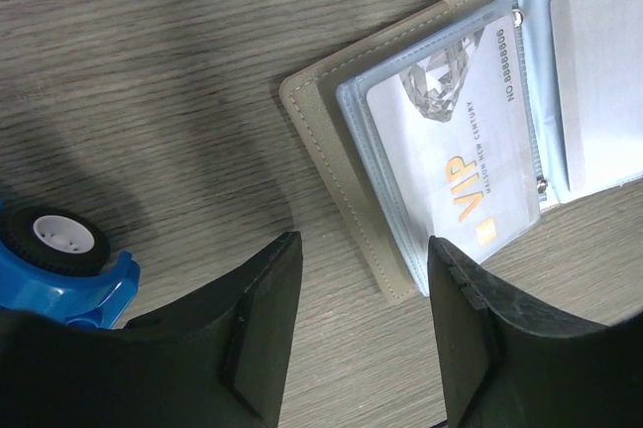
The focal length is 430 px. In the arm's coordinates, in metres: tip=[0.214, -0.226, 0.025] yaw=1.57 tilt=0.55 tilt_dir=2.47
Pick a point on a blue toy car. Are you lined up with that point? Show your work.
Blue toy car: pixel (30, 254)
Where the gripper would land: (352, 231)
Offset right in the picture ≈ -0.089 m
Offset up in the picture ≈ 0.023 m (measured in the arm's xy plane; from this camera angle, the point appears below the landing spot)
Picture right, in the arm's axes = (cos(yaw), sin(yaw)) = (cos(1.57), sin(1.57)) = (0.001, 1.000)
Picture up, in the arm's axes = (-sin(yaw), cos(yaw)) = (-1.000, 0.001)
Move = offset right × picture right + offset up × picture up = -0.089 × (0.001, 1.000) + 0.023 × (-1.000, 0.001) = (-0.023, -0.089) m
Goal = tip + move = (0.214, -0.226) + (-0.023, -0.089) = (0.191, -0.315) m
Length of the move = √((-0.023)² + (-0.089)²) = 0.092 m
Lined up (within 0.02 m)? 0.092 ≥ 0.02, so no
